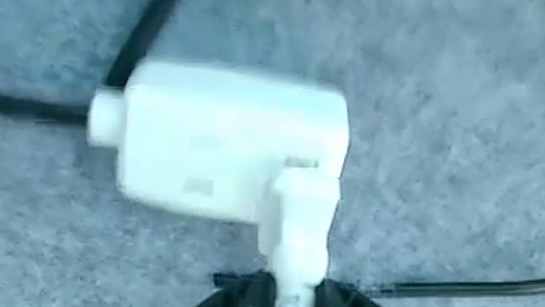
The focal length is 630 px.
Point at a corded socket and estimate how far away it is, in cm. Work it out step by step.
Pixel: (202, 134)
Edge pixels: (89, 120), (344, 163)
Size in the image = sqrt((344 - 89)^2 + (163 - 120)^2) = 259 px
Real size ≈ 5.5 cm
Distance from the camera = focal length * real size / size in the image = 630 * 5.5 / 259 = 13.4 cm
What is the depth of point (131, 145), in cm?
13.5
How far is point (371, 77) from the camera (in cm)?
13.7
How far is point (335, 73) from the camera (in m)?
0.136
